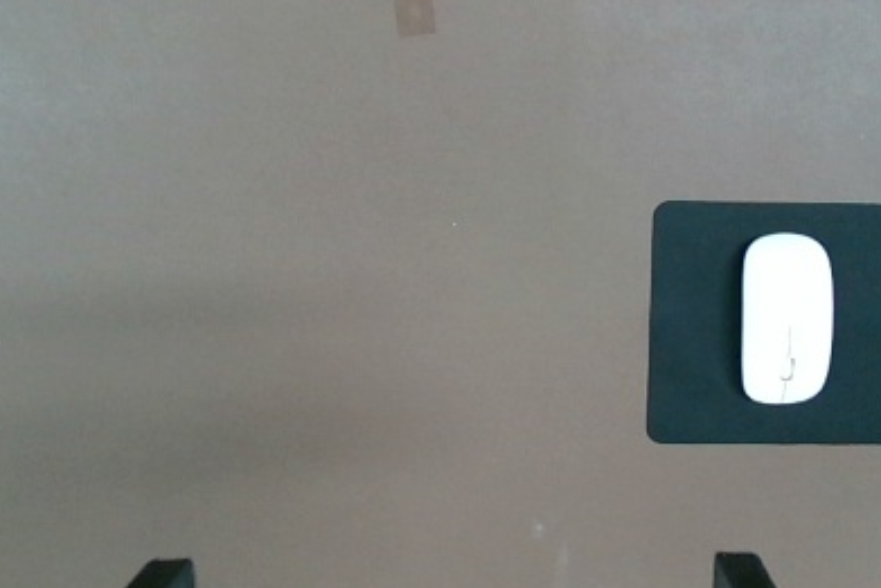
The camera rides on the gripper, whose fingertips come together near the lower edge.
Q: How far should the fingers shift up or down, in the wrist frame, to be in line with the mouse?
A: up by 12mm
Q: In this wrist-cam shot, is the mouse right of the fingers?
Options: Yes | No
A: Yes
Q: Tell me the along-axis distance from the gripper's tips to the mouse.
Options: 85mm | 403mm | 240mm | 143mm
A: 403mm
